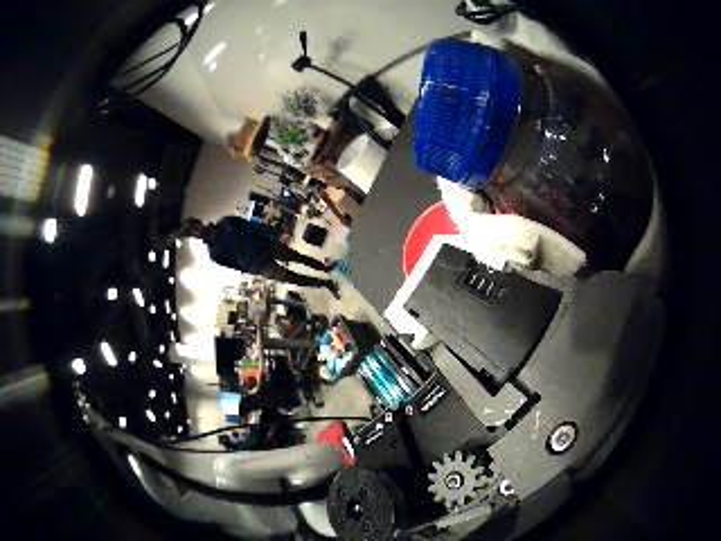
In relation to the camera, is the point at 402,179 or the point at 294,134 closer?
the point at 402,179

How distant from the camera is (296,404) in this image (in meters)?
2.021

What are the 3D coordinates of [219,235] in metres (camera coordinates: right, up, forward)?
(-1.166, 0.261, 1.208)

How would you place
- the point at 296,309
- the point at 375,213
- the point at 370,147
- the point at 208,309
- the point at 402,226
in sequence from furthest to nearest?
the point at 208,309
the point at 296,309
the point at 370,147
the point at 375,213
the point at 402,226

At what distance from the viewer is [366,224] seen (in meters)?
0.562

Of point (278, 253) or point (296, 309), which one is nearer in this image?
point (278, 253)

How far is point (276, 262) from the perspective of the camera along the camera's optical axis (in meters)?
1.624

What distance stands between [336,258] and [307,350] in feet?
4.524

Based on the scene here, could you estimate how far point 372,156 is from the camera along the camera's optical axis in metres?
0.918

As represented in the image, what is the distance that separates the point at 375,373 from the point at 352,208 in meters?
1.639

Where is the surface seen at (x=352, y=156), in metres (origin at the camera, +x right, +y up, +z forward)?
(-0.049, 0.783, 1.121)

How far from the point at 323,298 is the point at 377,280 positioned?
6.999 feet

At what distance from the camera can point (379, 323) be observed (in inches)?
60.96

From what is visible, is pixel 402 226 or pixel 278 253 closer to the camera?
pixel 402 226

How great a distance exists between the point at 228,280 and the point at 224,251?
4.727 m

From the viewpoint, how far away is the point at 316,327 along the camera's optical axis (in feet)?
7.659

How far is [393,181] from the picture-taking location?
20.12 inches

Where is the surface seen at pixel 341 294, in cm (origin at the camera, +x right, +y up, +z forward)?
(-22.3, -33.8, 214.4)

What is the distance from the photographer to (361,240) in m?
0.563

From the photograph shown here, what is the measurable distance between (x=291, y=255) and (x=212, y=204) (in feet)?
16.284

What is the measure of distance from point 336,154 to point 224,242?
3.774ft

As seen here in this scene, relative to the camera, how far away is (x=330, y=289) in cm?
216.1

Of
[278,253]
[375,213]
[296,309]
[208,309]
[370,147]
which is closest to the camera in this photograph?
[375,213]
